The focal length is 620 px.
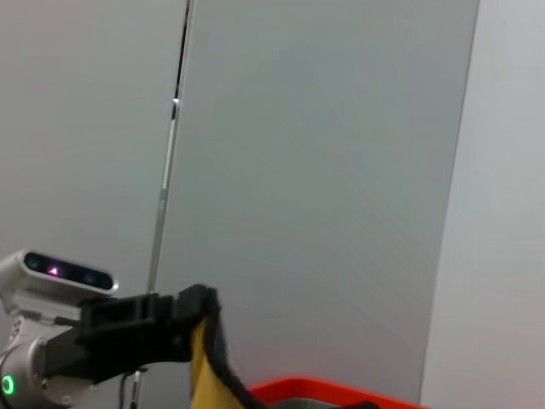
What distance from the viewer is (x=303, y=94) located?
78.2cm

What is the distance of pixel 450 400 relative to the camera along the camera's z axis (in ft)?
2.684

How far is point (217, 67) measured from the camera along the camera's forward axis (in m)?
0.747

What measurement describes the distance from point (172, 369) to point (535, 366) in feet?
1.396

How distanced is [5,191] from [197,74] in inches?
9.92

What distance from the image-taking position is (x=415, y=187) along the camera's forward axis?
0.846m

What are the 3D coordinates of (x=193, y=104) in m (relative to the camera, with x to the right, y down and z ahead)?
(-0.094, -0.119, 0.741)

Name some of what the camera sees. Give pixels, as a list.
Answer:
- towel (210, 401)

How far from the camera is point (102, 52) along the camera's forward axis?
71.0 centimetres

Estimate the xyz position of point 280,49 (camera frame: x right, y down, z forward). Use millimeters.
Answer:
(10, -193, 769)

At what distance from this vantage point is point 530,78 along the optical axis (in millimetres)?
790

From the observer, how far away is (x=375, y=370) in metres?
0.842

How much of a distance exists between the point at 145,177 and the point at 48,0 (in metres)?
0.219

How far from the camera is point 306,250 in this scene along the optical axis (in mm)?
797

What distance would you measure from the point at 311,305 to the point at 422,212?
0.669ft
